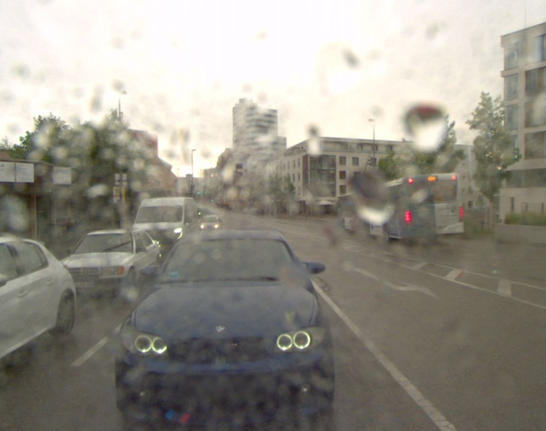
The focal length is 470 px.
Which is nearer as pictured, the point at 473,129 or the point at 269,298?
the point at 269,298

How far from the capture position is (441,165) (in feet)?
102

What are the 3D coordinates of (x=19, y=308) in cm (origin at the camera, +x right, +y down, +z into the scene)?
(-287, 105, 515)

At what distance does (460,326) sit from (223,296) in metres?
4.08

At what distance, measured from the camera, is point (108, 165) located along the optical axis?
44268 mm

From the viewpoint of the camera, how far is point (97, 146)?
4334cm

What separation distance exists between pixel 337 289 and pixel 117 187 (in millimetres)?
27134

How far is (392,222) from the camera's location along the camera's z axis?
23.0 meters

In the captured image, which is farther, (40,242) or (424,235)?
(40,242)

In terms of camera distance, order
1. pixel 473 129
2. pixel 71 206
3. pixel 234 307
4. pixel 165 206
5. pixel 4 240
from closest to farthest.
pixel 234 307 → pixel 165 206 → pixel 4 240 → pixel 473 129 → pixel 71 206

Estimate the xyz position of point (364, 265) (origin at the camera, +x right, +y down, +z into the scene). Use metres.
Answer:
(2.81, 1.57, 14.81)

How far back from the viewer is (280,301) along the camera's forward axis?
4255 millimetres

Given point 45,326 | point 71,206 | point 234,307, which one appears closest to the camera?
point 234,307

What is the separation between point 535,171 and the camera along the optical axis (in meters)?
50.3

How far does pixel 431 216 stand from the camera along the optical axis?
20.0 meters

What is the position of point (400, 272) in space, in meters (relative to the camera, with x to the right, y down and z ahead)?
(3.43, 1.56, 13.02)

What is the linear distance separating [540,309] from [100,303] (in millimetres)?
8168

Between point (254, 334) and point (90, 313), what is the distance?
21.3 feet

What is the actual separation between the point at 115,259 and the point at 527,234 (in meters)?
18.2

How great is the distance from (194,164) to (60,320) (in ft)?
196

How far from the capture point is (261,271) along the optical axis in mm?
5486

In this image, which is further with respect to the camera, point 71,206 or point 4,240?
point 71,206

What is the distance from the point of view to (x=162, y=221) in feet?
58.3
